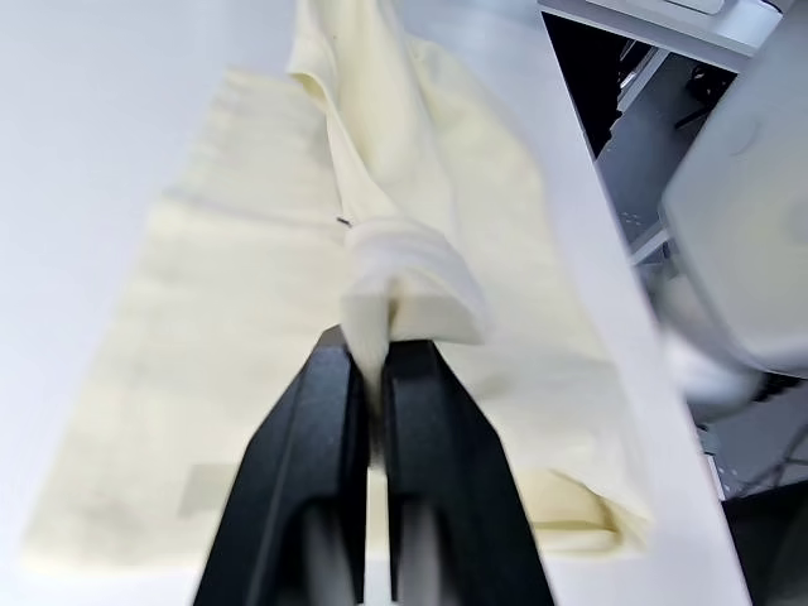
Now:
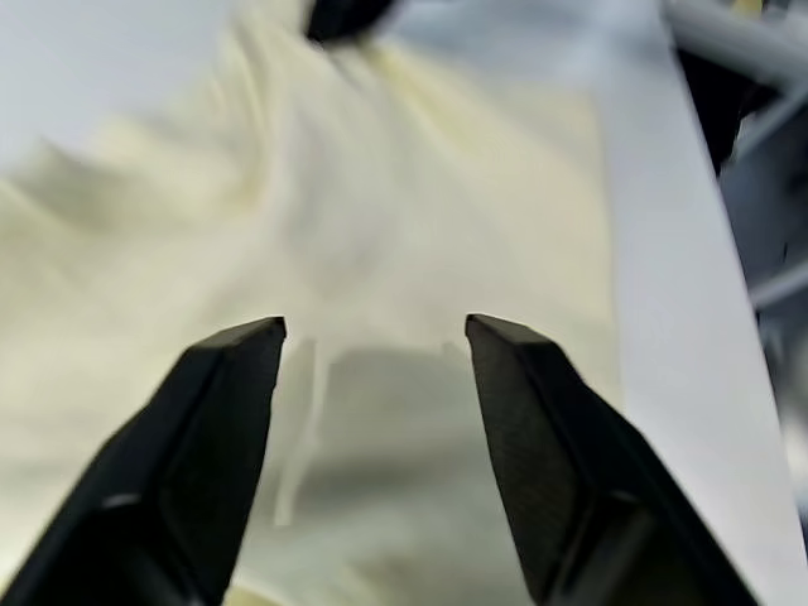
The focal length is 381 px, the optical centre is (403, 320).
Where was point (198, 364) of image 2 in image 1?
on the gripper
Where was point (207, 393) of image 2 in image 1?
on the gripper
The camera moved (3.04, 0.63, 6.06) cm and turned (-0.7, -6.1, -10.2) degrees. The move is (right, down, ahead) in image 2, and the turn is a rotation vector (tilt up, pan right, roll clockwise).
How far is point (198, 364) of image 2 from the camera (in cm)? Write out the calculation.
Same point in image 1: it moves with the camera, so can't triangulate
Depth ≈ 6.7 cm
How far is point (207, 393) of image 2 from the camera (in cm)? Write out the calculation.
Same point in image 1: it moves with the camera, so can't triangulate
Depth ≈ 6.2 cm
